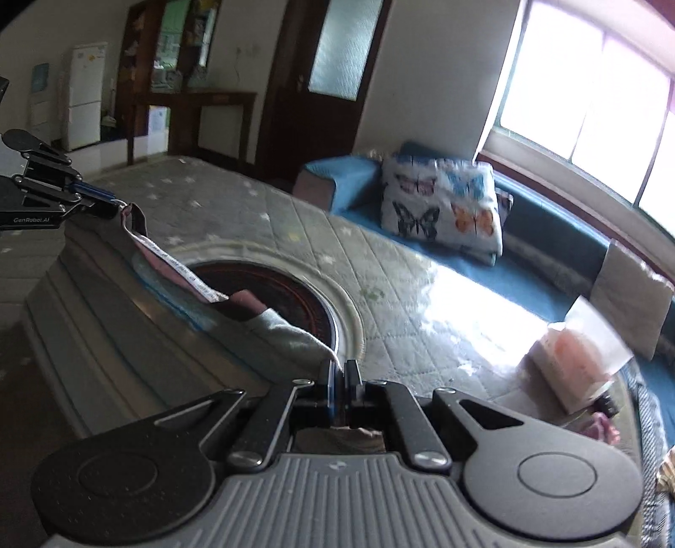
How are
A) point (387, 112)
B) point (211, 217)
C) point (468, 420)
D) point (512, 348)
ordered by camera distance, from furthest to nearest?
point (387, 112) > point (211, 217) > point (512, 348) > point (468, 420)

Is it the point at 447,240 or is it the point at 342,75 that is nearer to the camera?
the point at 447,240

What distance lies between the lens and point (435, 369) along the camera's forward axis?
1.101ft

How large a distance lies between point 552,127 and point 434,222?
1.643 metres

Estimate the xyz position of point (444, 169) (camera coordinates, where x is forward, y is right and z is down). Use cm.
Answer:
(145.0, 54.6, -64.1)

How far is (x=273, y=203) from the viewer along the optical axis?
58.7cm

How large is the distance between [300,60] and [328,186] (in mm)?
1696

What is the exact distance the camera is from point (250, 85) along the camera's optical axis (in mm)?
2101

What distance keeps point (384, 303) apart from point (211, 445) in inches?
14.24

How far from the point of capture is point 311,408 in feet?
0.297

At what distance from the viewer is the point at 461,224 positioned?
135.7 cm

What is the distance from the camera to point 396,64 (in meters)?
1.558

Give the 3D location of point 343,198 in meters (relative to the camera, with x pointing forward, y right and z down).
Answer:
(1.346, 0.020, -0.423)

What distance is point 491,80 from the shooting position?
1358 mm

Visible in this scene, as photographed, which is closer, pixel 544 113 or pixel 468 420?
pixel 468 420

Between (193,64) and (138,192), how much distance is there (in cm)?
312.3

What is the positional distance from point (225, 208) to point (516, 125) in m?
2.442

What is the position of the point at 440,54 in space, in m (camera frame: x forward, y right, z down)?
(1.406, 0.621, -1.459)

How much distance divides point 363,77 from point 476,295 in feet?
6.232

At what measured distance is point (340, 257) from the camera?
1.579ft

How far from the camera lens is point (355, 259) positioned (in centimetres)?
48.8

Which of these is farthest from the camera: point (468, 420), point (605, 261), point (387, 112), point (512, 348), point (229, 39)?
point (229, 39)

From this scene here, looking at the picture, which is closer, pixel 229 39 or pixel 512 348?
pixel 512 348
